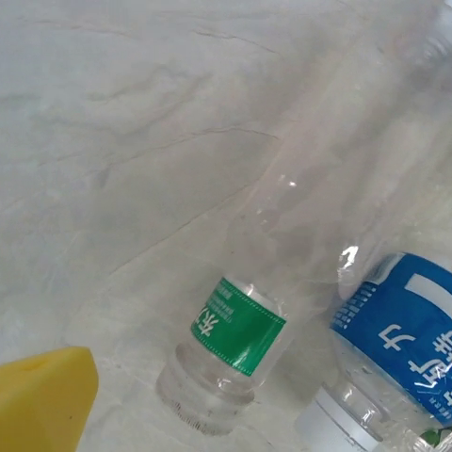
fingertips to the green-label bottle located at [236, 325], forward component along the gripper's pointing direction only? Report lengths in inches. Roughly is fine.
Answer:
2 inches.
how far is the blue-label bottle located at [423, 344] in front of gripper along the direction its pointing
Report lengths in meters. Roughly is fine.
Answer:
0.03 meters.
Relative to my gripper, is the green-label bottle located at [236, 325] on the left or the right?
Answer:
Left.
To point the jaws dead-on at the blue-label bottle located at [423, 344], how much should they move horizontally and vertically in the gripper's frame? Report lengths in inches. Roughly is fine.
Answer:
Shift 2 inches right and 1 inch down.
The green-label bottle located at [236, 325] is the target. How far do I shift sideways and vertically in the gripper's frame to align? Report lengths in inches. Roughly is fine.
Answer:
1 inch left, 1 inch down.
